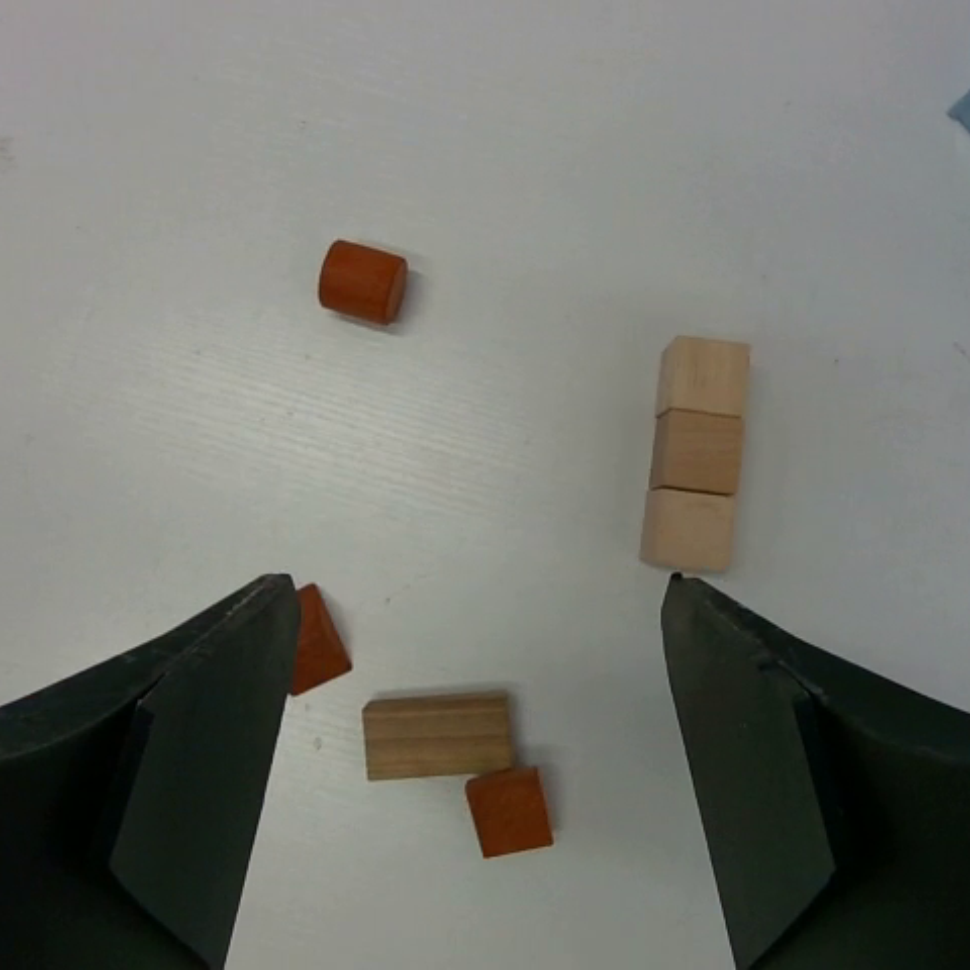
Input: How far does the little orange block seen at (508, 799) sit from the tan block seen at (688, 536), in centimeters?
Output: Best guess: 12.6cm.
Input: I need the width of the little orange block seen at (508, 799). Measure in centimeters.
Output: Around 2.9cm, I'd say.
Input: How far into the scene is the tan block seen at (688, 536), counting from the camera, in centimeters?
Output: It's 30.5cm away.
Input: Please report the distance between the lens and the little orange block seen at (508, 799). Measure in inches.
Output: Its depth is about 12.4in.
